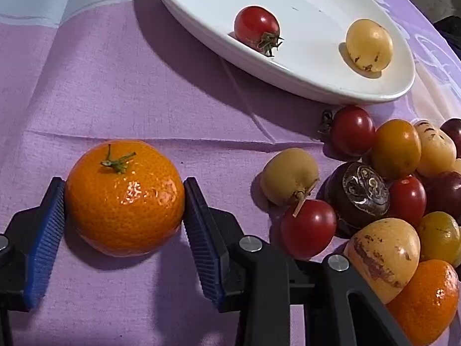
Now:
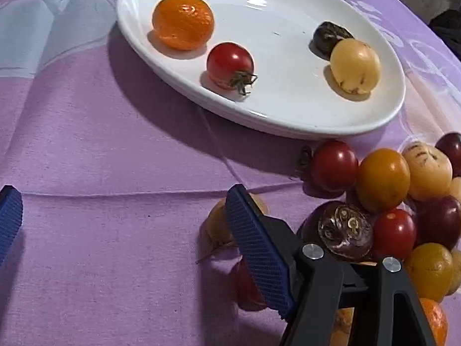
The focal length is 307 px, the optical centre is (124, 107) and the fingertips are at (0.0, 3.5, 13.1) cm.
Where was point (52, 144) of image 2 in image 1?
[83, 88]
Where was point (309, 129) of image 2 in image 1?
[334, 90]
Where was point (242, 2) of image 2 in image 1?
out of view
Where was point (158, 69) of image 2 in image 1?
[192, 22]
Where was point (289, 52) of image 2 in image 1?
[308, 26]
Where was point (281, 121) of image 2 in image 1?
[310, 79]
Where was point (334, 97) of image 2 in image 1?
[350, 71]
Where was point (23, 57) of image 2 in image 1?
[46, 8]
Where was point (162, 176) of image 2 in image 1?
[194, 125]
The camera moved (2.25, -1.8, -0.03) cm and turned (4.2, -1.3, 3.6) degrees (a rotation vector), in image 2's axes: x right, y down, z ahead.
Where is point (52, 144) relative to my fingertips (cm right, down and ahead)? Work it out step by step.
Match in image 1: (83, 88)
Lens distortion: small
Without the rotation = (83, 88) rotated by (-4.2, 1.3, -3.6) degrees = (90, 113)
Shift in x = 90 - 52 = 38 px
Pixels from centre = 90 - 124 = -34 px
Depth = (focal length × move right - pixels from centre × move ahead) / shift = (307 × 2.25 - (-34) × (-0.03)) / 38 = (690.75 - 1.02) / 38 = 689.73 / 38 = 18.2 cm
Right of the camera ≈ -4.4 cm
Down from the camera ≈ 2.3 cm
Offset = (right, down, depth) - fingertips = (-4.4, 2.3, 18.2) - (0.0, 3.5, 13.1) = (-4.4, -1.2, 5.1) cm
If I closed now, would that point be between the fingertips? no
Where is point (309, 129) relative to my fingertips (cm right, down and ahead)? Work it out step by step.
Match in image 1: (334, 90)
Lens distortion: too large to triangulate
Depth by eye ≈ 13.7 cm
Right of the camera ≈ 9.5 cm
Down from the camera ≈ 1.2 cm
Offset = (right, down, depth) - fingertips = (9.5, 1.2, 13.7) - (0.0, 3.5, 13.1) = (9.5, -2.3, 0.6) cm
If I closed now, would that point be between the fingertips? no
